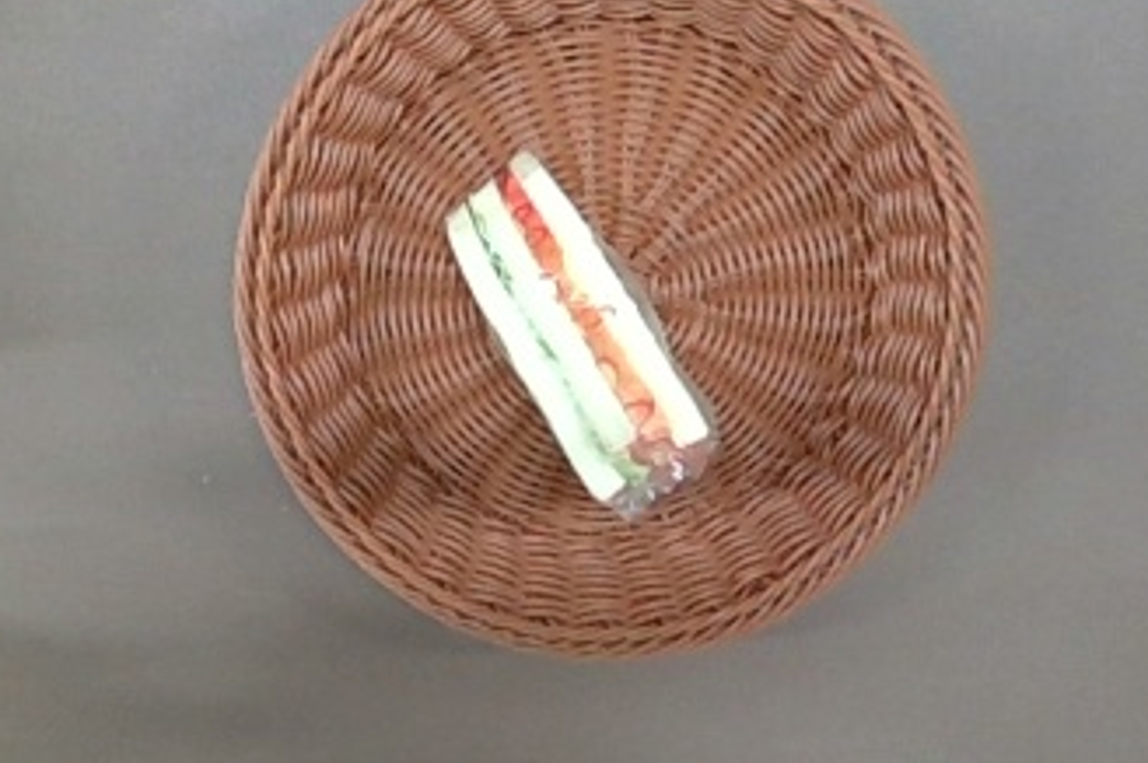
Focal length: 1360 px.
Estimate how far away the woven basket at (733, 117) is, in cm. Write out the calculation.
True span ≈ 29.0 cm
Edges: (244, 341), (982, 218)
Span in pixels = √((982 − 244)² + (341 − 218)²) = 748 px
Depth = focal length × true span / span in pixels = 1360 × 29.0 / 748 = 52.7 cm
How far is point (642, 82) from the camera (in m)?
0.549
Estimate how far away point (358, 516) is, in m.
0.557
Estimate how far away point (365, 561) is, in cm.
55.7
